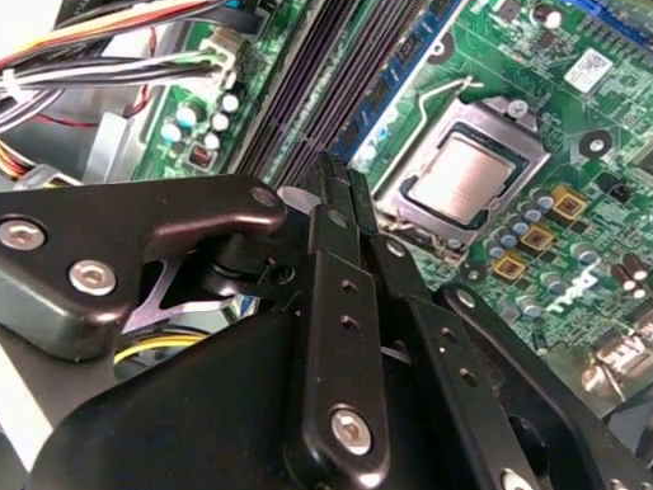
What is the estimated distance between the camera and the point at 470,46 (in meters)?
0.179

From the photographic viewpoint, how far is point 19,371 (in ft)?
0.219

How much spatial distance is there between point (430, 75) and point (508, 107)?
31 mm

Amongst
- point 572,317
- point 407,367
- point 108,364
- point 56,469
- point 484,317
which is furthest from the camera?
point 572,317

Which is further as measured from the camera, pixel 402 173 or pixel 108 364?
pixel 402 173

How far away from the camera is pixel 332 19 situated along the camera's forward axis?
17.0 centimetres

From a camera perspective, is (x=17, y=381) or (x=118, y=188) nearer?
(x=17, y=381)

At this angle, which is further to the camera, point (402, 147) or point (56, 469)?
point (402, 147)

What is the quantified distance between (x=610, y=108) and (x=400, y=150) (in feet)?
0.257

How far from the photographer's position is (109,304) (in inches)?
2.79

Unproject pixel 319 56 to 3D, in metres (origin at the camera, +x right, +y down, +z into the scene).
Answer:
(-0.003, -0.068, 0.177)

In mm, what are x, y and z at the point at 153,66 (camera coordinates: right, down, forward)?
(-51, -53, 143)

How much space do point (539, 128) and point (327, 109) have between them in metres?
0.082

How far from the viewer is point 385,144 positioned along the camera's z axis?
200 mm

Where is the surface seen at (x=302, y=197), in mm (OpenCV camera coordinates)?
(-7, -14, 145)

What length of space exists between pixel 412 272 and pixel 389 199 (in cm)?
8.9

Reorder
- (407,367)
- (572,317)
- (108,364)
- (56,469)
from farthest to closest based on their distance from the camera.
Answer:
(572,317) > (407,367) > (108,364) > (56,469)

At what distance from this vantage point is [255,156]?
7.78 inches

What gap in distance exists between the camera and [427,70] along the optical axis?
0.184 metres

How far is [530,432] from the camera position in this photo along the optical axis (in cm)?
10.5

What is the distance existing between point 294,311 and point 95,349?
0.036m

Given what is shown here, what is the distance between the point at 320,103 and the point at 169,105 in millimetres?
60

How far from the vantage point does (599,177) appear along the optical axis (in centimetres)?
20.7
